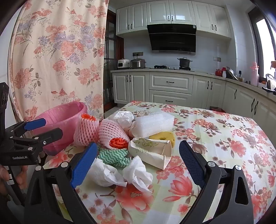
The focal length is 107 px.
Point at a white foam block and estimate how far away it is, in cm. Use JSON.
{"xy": [153, 124], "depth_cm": 26.5}
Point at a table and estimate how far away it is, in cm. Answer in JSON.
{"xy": [224, 138], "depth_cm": 27.2}
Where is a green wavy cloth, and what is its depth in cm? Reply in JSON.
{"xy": [113, 156], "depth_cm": 21.2}
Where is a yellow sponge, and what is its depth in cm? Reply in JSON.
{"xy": [163, 136], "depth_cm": 26.7}
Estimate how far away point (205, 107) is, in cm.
150.3
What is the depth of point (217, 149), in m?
0.233
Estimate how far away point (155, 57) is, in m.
1.997
